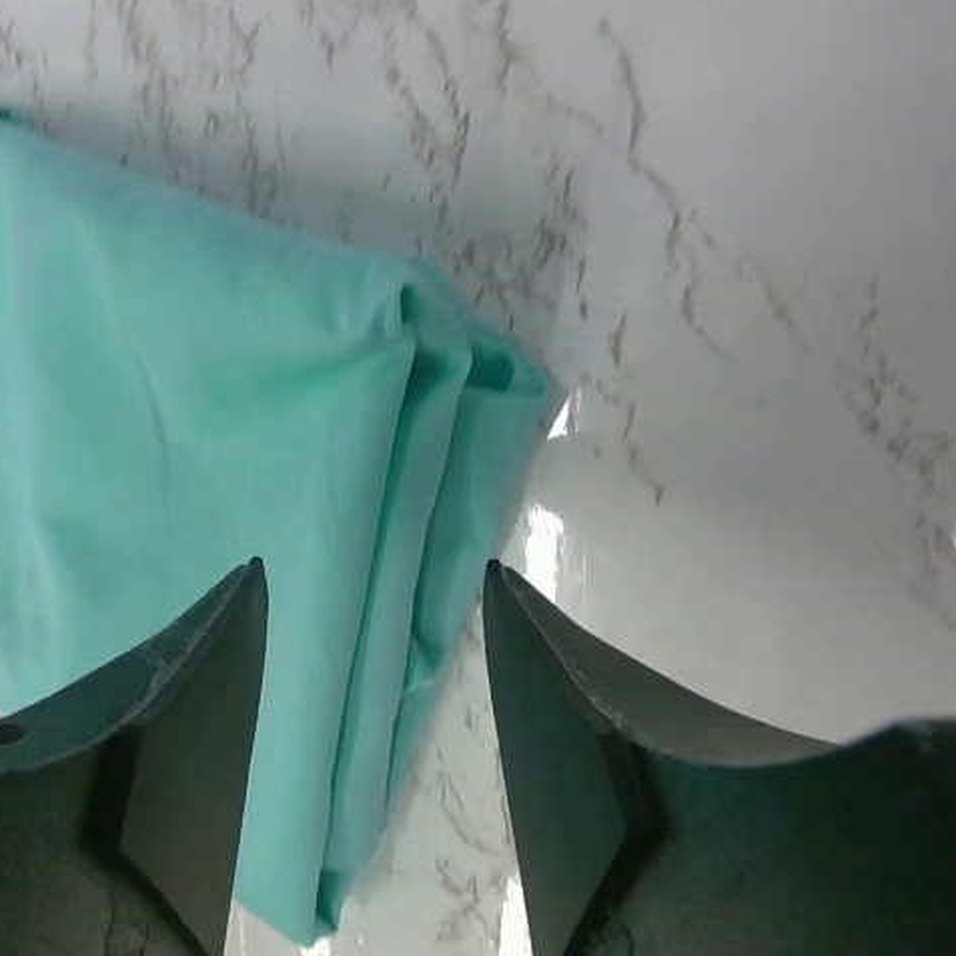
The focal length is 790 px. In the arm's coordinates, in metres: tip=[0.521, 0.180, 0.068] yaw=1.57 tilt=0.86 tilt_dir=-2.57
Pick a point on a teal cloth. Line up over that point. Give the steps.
Teal cloth: at (139, 385)
Where the gripper would land: (466, 539)
Error right in the image ≈ -0.081 m
Error up in the image ≈ 0.035 m
Image right, in the arm's axes = (cos(yaw), sin(yaw)) = (cos(1.57), sin(1.57)) = (0.001, 1.000)
Image up, in the arm's axes = (-sin(yaw), cos(yaw)) = (-1.000, 0.001)
Move = error right × image right + error up × image up = -0.081 × (0.001, 1.000) + 0.035 × (-1.000, 0.001) = (-0.035, -0.081) m
Target = tip + move = (0.521, 0.180) + (-0.035, -0.081) = (0.486, 0.099) m
Length of the move = √((-0.035)² + (-0.081)²) = 0.088 m
Lined up to begin with (within 0.02 m)? 0.088 ≥ 0.02, so no
